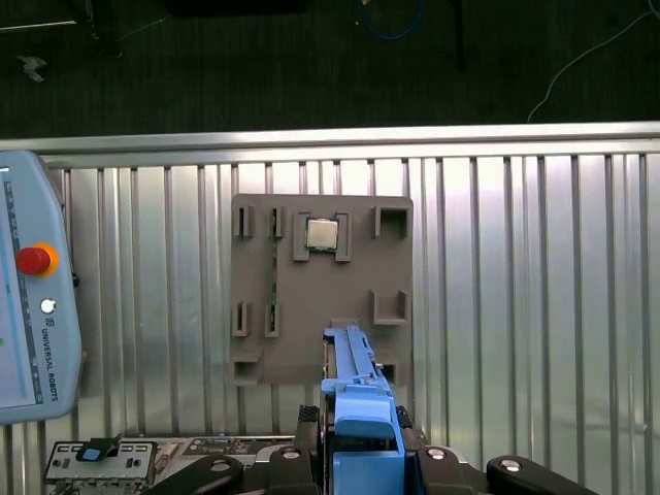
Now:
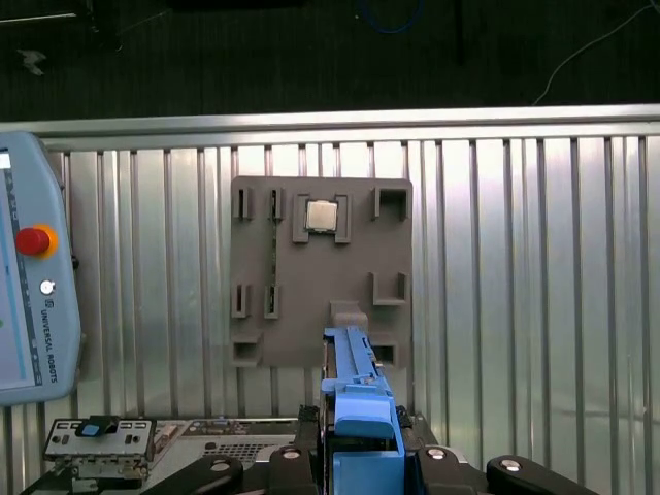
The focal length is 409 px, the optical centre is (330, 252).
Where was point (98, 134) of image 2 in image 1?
[98, 151]
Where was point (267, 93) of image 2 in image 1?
[267, 99]
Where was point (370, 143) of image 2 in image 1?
[371, 161]
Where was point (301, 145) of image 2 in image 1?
[302, 163]
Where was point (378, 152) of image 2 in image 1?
[379, 169]
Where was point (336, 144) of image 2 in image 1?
[337, 162]
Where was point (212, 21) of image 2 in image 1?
[213, 27]
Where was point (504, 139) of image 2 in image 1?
[505, 157]
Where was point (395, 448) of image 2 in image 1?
on the gripper
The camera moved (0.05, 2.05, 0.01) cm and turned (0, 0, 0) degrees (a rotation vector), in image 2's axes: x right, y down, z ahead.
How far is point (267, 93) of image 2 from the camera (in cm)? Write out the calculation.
Same point in image 1: (267, 99)
Lens distortion: small
Corrected for the turn = (267, 99) rotated by (0, 0, 0) degrees = (267, 99)
Shift in y = 99 - 93 = 6 px, too small to triangulate
Depth by eye: about 129.9 cm
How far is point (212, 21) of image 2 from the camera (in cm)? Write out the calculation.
Same point in image 1: (213, 27)
Lens distortion: small
Corrected for the turn = (213, 27) rotated by (0, 0, 0) degrees = (213, 27)
Shift in y = 27 - 21 = 6 px, too small to triangulate
Depth by eye: about 129.5 cm
